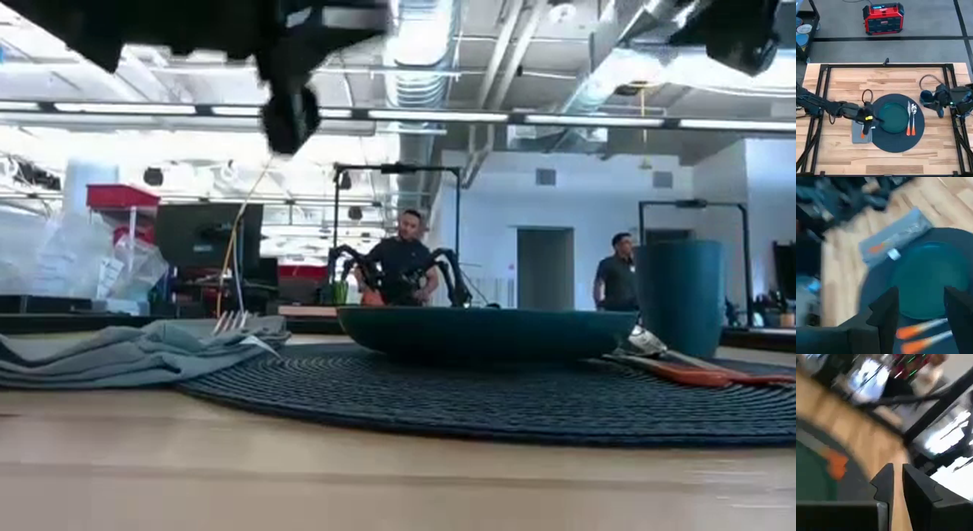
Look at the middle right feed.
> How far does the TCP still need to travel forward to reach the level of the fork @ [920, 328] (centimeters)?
Looks like 18.0 cm.
